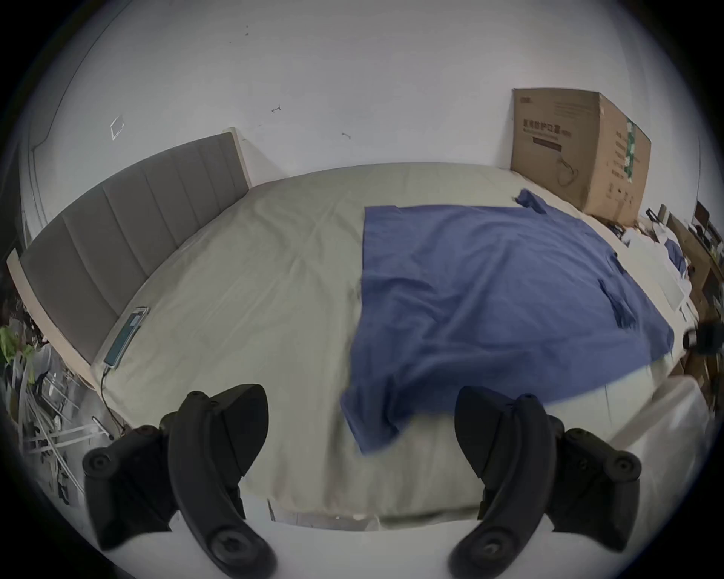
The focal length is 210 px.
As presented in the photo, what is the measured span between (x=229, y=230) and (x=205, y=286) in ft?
0.895

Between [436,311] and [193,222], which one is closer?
[436,311]

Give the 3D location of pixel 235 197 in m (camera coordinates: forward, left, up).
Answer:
(0.886, 0.633, 0.463)

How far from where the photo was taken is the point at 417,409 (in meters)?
0.164

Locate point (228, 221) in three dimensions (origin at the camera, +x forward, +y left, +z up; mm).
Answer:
(611, 454, 232)

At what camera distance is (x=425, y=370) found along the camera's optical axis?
18.0cm

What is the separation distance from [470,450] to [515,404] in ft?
0.101

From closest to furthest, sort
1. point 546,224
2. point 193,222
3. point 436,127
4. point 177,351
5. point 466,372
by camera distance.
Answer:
point 466,372, point 177,351, point 546,224, point 193,222, point 436,127

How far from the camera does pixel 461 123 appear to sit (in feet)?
2.651

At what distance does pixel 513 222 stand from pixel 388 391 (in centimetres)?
47.1

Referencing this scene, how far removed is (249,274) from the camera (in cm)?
35.0

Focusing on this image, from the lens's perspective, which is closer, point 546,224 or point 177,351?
point 177,351

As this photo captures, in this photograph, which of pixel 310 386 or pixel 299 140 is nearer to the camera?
pixel 310 386

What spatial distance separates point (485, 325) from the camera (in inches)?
8.54

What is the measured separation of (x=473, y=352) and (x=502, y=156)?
1273mm

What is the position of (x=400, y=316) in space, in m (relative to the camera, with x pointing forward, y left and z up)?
(0.244, -0.044, -0.030)

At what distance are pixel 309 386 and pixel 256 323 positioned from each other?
12.3 cm

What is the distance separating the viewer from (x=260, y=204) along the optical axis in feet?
2.230

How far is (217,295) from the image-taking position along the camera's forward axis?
31.9 centimetres

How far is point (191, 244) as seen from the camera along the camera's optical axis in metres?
0.530

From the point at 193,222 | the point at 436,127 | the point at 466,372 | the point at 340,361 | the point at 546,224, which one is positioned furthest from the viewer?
the point at 436,127

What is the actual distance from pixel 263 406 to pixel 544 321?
30.4 centimetres

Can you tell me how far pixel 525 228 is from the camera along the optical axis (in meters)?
0.379
